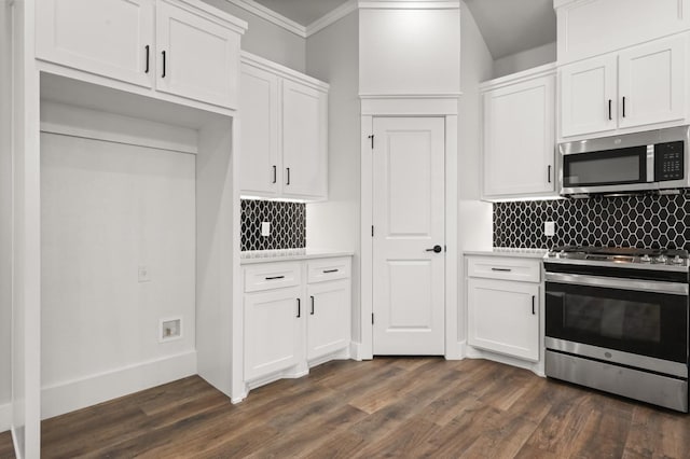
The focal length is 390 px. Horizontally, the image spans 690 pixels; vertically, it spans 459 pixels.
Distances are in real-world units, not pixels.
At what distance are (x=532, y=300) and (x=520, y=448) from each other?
1.34 metres

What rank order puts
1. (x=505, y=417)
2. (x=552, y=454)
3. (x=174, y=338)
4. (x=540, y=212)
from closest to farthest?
(x=552, y=454), (x=505, y=417), (x=174, y=338), (x=540, y=212)

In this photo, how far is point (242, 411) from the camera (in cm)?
245

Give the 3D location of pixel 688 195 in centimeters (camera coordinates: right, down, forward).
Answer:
(256, -25, 292)

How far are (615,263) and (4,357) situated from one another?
3.81m

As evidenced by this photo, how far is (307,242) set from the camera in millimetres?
3875

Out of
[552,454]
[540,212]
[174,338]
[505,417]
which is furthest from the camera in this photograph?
[540,212]

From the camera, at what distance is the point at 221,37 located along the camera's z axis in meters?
2.51

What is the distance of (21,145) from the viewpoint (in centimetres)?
186

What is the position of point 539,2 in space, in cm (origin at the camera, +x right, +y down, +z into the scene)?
(165, -193, 332)

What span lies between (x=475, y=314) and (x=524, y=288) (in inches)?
19.4

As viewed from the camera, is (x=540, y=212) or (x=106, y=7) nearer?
(x=106, y=7)

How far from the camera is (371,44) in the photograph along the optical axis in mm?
3410

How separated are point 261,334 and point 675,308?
105 inches

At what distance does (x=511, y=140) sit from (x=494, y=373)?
6.46 ft

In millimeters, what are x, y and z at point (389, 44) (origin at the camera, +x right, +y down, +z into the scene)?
(389, -1608, 3404)

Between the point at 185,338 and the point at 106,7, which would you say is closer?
the point at 106,7

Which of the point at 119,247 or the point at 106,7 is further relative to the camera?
the point at 119,247

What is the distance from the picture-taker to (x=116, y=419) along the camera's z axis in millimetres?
2312

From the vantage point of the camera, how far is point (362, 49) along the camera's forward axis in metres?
3.42

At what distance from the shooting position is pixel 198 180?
2.99 metres

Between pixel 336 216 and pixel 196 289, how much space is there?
4.43 ft

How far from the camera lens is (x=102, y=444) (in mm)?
2059
